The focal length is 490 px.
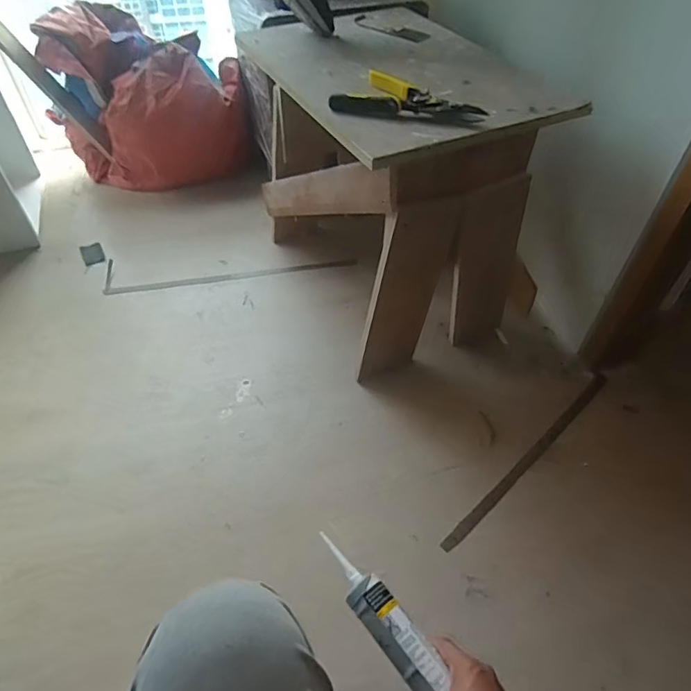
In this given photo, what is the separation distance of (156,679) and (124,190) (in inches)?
64.54

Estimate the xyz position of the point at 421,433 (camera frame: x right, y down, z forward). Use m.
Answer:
(0.156, 0.180, 1.001)

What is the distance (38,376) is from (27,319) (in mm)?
216

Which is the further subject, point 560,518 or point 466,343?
point 466,343

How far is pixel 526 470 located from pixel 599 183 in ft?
1.971

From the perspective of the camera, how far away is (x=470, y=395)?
1.050m

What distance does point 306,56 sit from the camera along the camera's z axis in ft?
3.101

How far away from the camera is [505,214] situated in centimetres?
90.1

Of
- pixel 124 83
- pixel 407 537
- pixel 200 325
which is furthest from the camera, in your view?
pixel 124 83

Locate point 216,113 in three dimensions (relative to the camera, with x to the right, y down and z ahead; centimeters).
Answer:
(-39.9, -71.5, 150.5)

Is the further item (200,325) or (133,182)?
(133,182)

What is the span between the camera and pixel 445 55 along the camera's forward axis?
935mm

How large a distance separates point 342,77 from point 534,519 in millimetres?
874

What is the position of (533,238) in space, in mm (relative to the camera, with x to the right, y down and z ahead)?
(432, -247, 1124)

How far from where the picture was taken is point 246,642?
0.353 metres

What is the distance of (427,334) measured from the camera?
116.0 cm

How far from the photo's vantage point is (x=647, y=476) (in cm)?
88.4

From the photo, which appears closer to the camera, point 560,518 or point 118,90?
point 560,518

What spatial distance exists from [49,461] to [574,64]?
4.262 feet

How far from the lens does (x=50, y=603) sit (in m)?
0.789

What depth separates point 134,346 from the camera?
3.819 feet

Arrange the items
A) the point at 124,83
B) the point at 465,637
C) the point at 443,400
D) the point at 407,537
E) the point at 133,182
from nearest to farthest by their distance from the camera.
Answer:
the point at 465,637, the point at 407,537, the point at 443,400, the point at 124,83, the point at 133,182

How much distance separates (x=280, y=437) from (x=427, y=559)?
371mm
